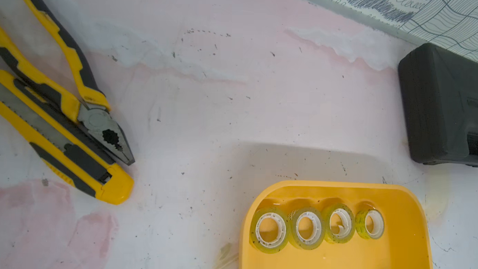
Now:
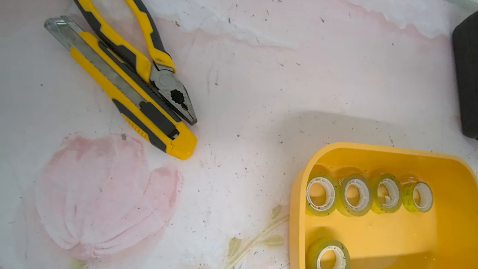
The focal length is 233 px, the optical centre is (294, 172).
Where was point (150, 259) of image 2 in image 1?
out of view
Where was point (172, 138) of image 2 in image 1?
[103, 182]
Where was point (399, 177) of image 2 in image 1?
[352, 205]
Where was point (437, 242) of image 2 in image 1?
[390, 266]
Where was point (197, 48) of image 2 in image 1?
[136, 83]
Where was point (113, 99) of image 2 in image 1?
[31, 143]
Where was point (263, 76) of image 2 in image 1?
[210, 110]
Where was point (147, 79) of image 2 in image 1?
[74, 119]
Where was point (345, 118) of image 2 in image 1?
[297, 149]
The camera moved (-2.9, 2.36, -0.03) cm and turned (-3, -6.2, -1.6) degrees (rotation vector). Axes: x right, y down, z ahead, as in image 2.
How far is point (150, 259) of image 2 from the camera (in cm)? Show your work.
In image 1: out of view, so can't triangulate
Depth ≈ 21.9 cm
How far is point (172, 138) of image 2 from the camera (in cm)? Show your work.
In image 1: (103, 182)
Lens distortion: small
Corrected for the turn = (103, 182) rotated by (3, 6.2, 1.6) degrees = (142, 165)
Disparity in x = 142 − 172 = -30 px
Pixels from centre = 142 − 294 = -152 px
Depth = (focal length × move right − pixels from centre × move ahead) ÷ disparity = (233 × (-2.9) − (-152) × (-0.03)) ÷ (-30) = (-675.7 − 4.56) ÷ (-30) = -680.26 ÷ (-30) = 22.7 cm
